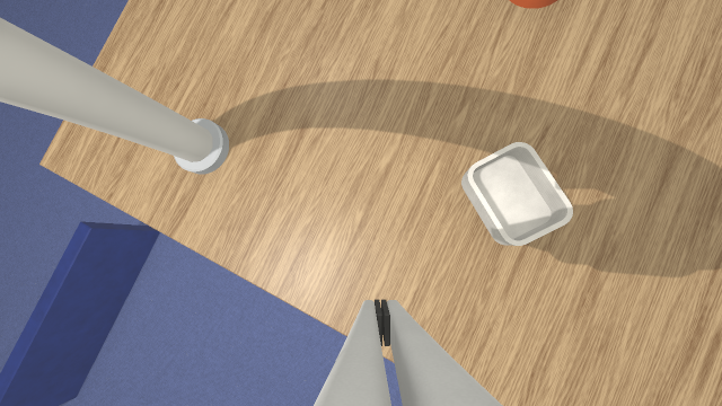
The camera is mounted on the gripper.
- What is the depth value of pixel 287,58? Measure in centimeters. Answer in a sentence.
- It's roughly 47.8 cm from the lens.
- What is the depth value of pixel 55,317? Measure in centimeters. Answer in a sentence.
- It's roughly 105.2 cm from the lens.
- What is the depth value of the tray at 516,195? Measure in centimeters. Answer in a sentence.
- It's roughly 39.1 cm from the lens.
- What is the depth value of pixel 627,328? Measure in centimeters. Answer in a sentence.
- It's roughly 35.3 cm from the lens.
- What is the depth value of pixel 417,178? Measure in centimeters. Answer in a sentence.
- It's roughly 41.7 cm from the lens.
